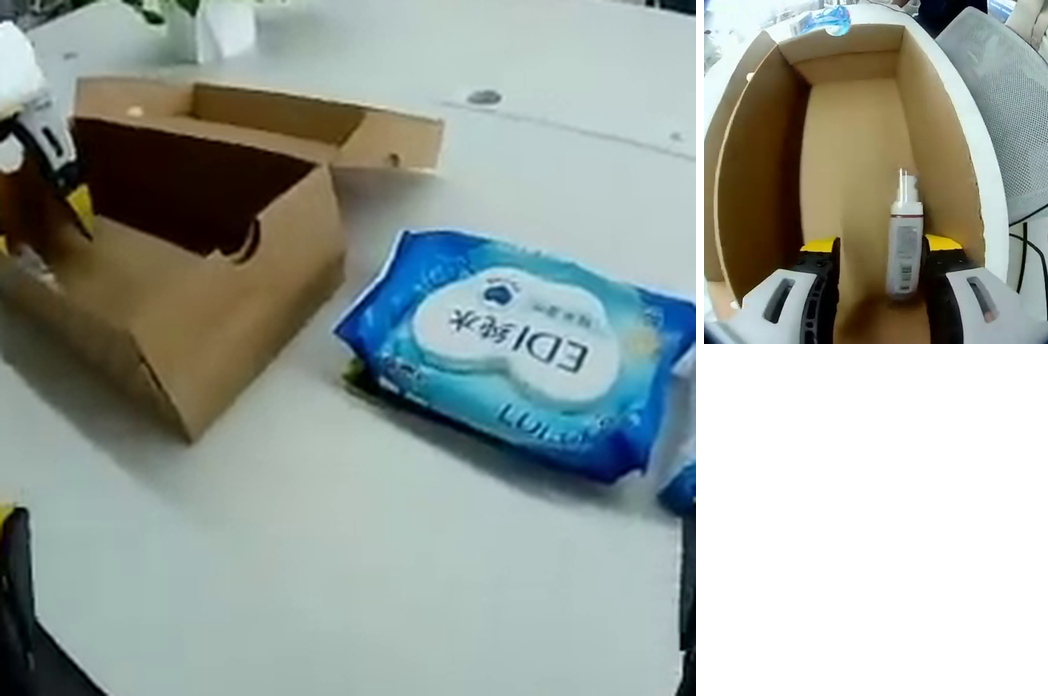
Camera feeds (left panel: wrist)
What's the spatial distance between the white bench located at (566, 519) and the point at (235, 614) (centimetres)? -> Measured in 3D, the distance from the white bench located at (566, 519) to the point at (235, 614) is 15.7cm.
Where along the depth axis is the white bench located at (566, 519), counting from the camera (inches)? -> The range from the camera to the white bench located at (566, 519) is 9.5in.
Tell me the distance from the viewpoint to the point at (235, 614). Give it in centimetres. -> The z-distance from the camera to the point at (235, 614) is 23.1cm.
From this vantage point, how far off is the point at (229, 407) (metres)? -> The point at (229, 407) lies at roughly 0.314m from the camera.
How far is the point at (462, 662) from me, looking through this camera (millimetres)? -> The point at (462, 662) lies at roughly 205mm from the camera.
